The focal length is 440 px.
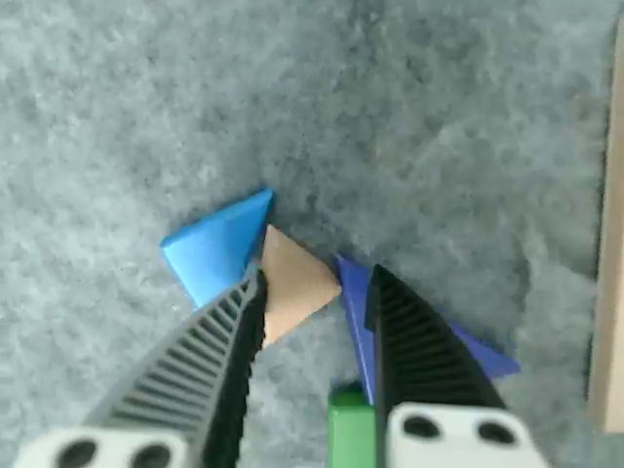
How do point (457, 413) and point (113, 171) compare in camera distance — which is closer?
point (457, 413)

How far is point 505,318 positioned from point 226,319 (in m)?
0.08

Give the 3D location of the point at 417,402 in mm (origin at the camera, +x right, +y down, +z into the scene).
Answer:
(20, 30, 81)

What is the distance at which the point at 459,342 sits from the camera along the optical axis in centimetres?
9.6

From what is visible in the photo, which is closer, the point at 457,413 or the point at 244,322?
the point at 457,413

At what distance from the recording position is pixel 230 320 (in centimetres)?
10.3

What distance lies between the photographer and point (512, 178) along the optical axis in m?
0.12

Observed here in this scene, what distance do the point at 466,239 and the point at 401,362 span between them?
0.05 m

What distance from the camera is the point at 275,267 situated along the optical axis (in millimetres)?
115

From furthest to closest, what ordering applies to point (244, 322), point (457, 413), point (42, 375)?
1. point (42, 375)
2. point (244, 322)
3. point (457, 413)

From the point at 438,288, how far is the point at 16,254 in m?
0.12

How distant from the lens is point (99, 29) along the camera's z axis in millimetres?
109

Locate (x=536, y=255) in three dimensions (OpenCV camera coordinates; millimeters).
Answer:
(65, 6, 127)

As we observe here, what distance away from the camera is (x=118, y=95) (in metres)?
0.11

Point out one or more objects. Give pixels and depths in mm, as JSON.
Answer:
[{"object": "small tan triangle", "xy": [293, 290], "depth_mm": 116}, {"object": "light blue triangle", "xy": [213, 253], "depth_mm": 118}]

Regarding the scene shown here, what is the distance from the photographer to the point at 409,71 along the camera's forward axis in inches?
4.41

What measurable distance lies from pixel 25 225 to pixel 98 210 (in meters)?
0.02

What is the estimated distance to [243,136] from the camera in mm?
117
